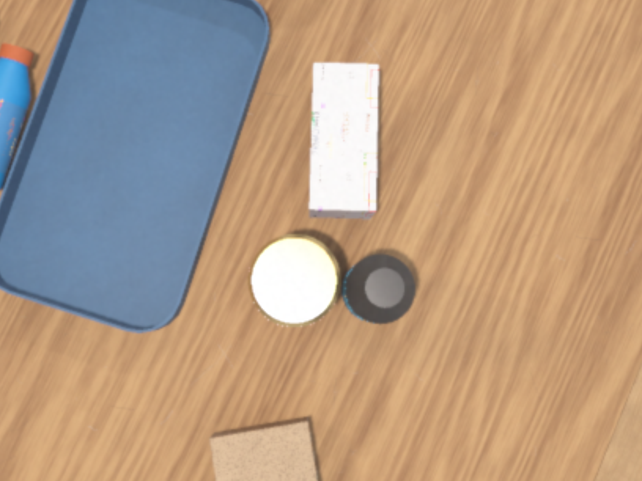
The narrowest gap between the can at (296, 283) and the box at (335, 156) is 25 mm.
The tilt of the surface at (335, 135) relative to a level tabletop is 0°.
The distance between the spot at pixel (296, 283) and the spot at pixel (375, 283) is 66 mm.
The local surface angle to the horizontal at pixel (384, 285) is 0°.
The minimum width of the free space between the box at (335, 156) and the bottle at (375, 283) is 37 mm.
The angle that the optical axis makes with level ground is 86°.
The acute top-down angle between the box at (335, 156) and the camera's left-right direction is 88°.
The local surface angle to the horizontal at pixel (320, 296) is 1°.
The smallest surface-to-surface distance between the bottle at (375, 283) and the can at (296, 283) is 5 mm.
